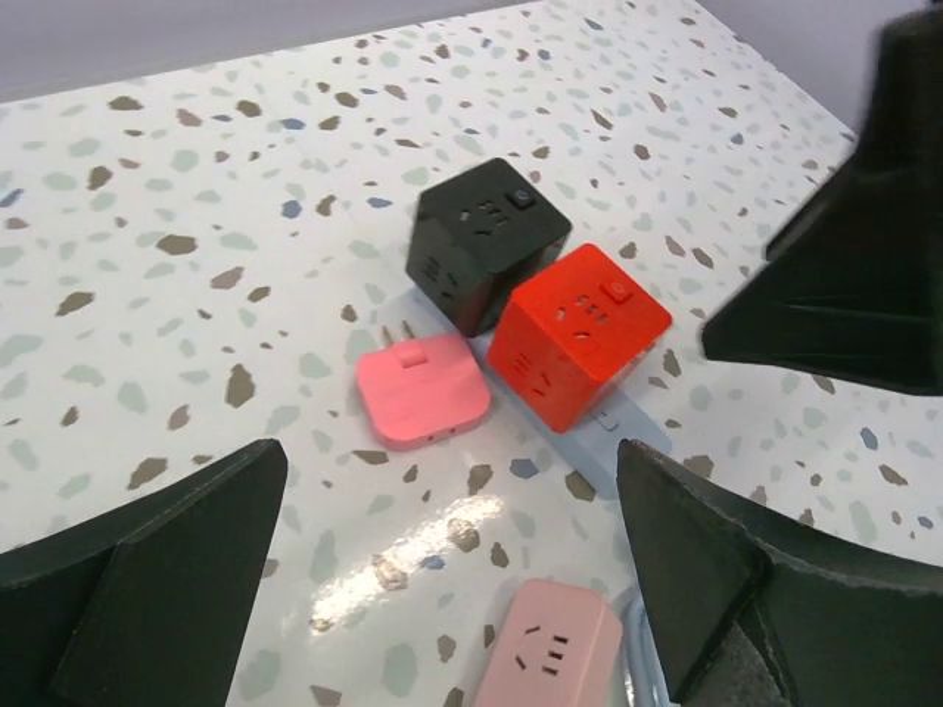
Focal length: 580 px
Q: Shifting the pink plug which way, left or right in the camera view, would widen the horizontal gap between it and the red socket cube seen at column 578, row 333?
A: left
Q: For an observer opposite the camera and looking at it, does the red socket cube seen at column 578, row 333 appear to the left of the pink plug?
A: yes
